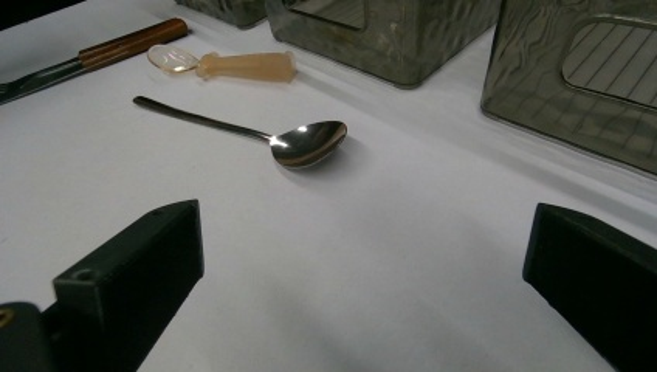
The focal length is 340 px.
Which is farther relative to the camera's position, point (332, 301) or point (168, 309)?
point (332, 301)

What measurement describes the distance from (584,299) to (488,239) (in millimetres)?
77

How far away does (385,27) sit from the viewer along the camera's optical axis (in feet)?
0.652

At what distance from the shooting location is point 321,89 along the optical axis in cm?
23.2

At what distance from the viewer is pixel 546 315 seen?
0.118 metres

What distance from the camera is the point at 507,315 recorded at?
11.9 cm

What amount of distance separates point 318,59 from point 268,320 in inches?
7.70

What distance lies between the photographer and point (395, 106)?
0.684 ft

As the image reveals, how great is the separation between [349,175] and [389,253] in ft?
0.164

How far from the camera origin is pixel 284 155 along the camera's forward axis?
0.182 metres

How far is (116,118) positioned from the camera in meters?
0.247

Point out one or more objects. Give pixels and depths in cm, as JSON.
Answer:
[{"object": "steel spoon", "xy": [310, 143], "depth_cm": 17.9}]

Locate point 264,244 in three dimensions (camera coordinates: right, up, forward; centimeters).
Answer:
(-2.9, -2.7, 15.5)

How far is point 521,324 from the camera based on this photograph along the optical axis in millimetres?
116

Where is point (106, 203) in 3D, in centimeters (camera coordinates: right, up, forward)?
(-12.6, -1.0, 19.0)

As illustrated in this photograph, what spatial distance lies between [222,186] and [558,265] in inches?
6.15

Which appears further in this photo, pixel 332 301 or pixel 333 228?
pixel 333 228

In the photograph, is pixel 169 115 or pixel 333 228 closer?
pixel 333 228
